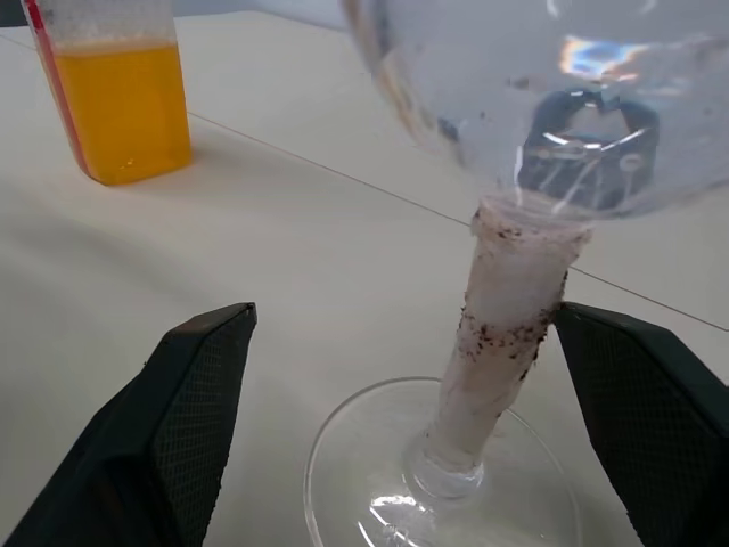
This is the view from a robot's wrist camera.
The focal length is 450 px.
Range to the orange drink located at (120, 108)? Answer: 208 mm
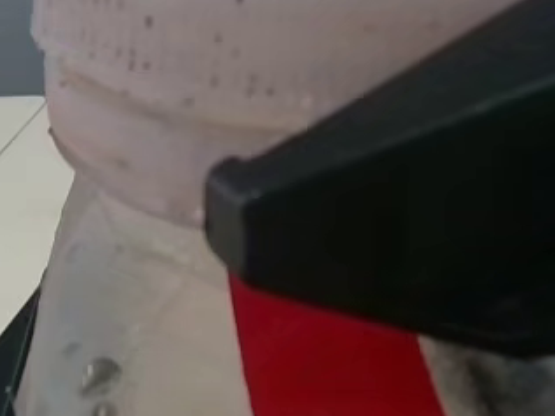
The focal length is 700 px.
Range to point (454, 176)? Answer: 49 mm
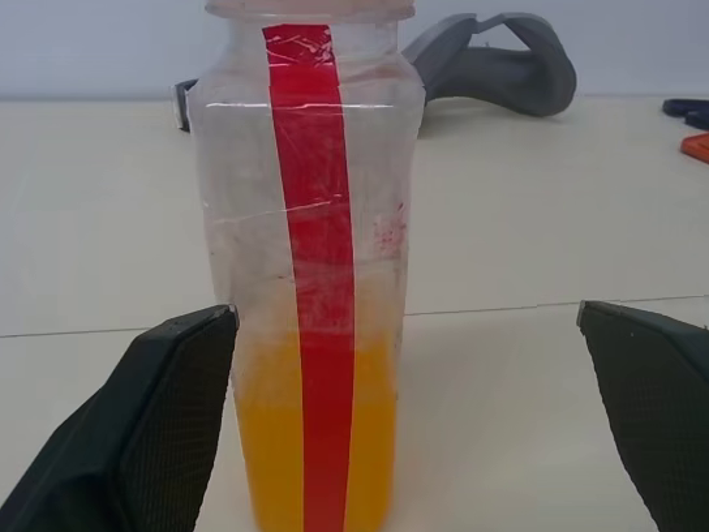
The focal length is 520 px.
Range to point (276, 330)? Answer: 114 mm
